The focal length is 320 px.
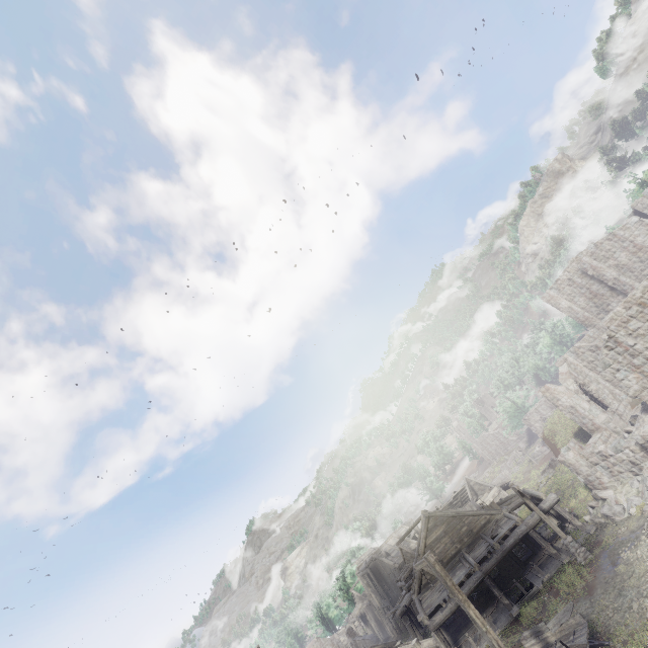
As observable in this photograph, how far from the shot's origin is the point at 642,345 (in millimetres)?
17328

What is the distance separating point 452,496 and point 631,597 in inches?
1474

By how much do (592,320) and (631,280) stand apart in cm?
529

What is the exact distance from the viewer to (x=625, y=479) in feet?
65.6

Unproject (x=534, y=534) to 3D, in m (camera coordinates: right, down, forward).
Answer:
(13.46, 13.46, 20.75)

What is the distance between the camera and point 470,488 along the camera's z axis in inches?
1924

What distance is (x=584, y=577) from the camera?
661 inches

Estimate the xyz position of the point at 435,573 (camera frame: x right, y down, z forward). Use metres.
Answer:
(4.08, 9.11, 11.83)

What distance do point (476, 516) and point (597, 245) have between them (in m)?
29.4

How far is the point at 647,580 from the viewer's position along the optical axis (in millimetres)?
13414

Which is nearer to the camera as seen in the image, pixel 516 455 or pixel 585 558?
pixel 585 558

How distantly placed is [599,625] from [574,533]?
8.54m

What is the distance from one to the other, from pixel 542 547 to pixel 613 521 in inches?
169

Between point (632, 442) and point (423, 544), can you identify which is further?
point (423, 544)

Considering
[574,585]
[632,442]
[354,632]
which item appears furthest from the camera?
[354,632]

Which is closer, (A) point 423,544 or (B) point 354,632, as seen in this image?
(A) point 423,544

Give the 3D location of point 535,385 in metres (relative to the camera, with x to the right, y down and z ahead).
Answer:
(48.70, 14.13, 74.75)

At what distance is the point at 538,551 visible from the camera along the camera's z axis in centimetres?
2188

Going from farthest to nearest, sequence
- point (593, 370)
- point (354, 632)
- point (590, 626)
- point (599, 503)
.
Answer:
1. point (354, 632)
2. point (593, 370)
3. point (599, 503)
4. point (590, 626)

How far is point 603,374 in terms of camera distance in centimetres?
2773

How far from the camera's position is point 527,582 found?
811 inches

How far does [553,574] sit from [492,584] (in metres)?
3.57

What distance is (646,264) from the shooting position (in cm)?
3078
